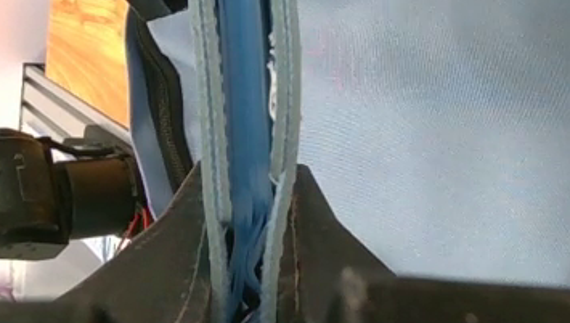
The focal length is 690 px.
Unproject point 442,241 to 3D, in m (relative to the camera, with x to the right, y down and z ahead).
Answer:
(0.052, 0.026, 0.236)

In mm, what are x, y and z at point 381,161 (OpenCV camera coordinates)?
(34, -1, 251)

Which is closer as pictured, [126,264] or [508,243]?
[126,264]

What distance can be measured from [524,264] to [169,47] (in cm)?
21.5

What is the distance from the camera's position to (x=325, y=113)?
271mm

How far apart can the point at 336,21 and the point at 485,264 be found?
0.10 m

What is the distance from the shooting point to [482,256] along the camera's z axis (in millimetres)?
225

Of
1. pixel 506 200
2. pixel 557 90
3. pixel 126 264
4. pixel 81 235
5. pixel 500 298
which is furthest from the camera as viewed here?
pixel 81 235

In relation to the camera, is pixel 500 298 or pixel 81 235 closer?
pixel 500 298

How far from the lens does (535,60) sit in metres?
0.19

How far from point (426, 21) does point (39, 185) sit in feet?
1.14

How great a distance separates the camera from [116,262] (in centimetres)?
9.1

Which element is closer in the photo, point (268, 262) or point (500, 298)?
point (500, 298)

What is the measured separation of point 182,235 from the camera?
0.334 ft

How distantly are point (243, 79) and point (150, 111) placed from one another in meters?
0.29

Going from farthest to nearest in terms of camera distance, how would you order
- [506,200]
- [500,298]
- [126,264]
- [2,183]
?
[2,183] → [506,200] → [126,264] → [500,298]

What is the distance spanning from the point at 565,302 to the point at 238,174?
0.241 ft

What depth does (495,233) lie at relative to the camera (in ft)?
0.72

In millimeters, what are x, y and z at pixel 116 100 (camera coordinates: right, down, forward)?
(-150, -55, 603)

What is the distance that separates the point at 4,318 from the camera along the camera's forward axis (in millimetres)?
34

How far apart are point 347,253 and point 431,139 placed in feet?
0.46

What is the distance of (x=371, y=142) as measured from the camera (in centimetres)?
25.3

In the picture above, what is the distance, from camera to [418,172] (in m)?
0.24
